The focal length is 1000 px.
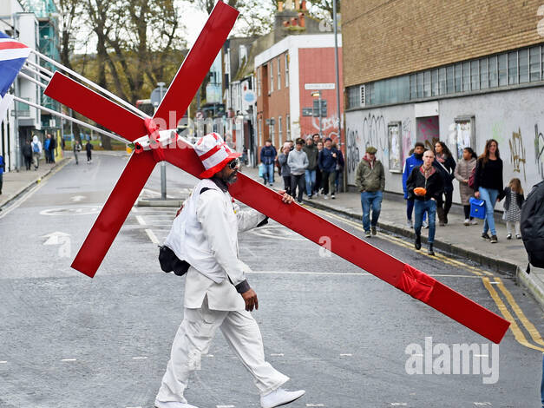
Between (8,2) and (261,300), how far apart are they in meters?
49.7

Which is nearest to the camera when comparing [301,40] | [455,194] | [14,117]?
[455,194]

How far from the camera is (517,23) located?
21.6 m

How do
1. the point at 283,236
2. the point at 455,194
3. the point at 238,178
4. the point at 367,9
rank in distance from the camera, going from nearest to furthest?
the point at 238,178 → the point at 283,236 → the point at 455,194 → the point at 367,9

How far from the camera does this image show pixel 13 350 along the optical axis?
873 cm

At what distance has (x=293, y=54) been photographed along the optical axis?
46.3 m

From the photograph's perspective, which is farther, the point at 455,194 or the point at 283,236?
the point at 455,194

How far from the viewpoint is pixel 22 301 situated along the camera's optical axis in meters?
11.5

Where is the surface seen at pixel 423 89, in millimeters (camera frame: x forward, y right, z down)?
(27784, 4137, -3128)

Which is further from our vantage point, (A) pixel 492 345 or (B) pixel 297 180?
(B) pixel 297 180

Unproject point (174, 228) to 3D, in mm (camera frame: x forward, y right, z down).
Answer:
(6653, -647, 164)

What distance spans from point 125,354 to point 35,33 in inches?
2032

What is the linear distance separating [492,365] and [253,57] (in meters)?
55.1

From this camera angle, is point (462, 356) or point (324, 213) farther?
point (324, 213)

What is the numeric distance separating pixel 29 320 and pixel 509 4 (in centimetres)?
1502

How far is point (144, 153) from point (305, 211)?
1.11m

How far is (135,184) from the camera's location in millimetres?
6156

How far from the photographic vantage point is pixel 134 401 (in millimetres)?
6900

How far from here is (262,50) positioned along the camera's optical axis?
5799 centimetres

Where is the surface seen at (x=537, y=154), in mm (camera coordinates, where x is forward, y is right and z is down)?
(20422, 5265, -1001)

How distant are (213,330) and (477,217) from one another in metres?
14.4

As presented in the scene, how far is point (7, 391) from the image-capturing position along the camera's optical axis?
722 cm

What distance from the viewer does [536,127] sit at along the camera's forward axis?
67.4 feet
